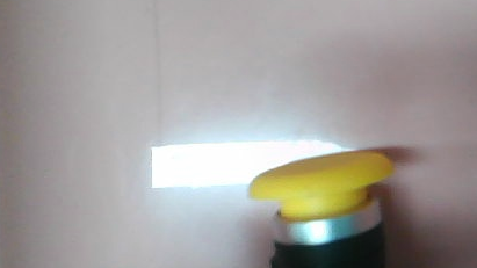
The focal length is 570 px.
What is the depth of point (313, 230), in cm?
14.0
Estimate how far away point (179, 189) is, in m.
0.178
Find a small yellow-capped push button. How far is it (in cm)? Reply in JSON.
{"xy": [313, 188], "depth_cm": 13.9}
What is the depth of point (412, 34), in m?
0.168
